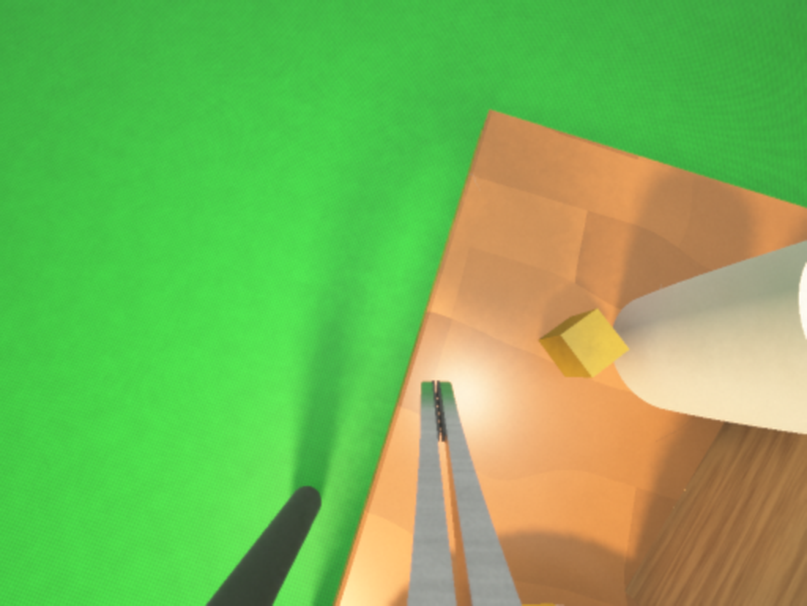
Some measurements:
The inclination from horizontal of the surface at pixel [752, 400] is 89°.
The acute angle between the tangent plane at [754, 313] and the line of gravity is 0°.
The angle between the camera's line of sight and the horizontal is 77°.
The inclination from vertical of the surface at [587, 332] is 90°.
